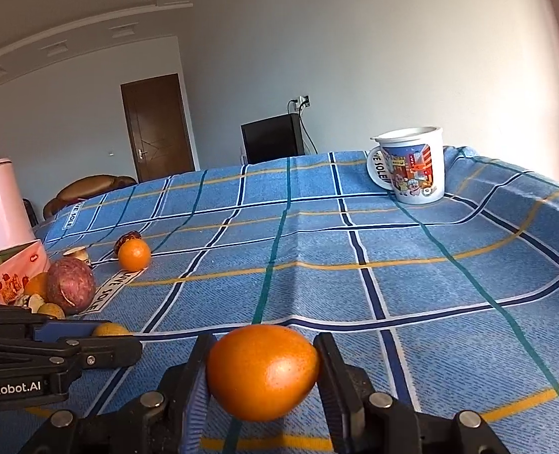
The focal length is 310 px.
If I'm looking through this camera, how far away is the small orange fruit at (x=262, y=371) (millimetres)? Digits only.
86
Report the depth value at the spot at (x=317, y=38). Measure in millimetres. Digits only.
1511
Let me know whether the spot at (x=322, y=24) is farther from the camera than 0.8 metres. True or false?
True
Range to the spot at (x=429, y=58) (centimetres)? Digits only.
99.3
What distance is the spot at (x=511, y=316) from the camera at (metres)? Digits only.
0.142
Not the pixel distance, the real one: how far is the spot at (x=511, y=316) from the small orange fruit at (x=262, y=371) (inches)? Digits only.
6.2
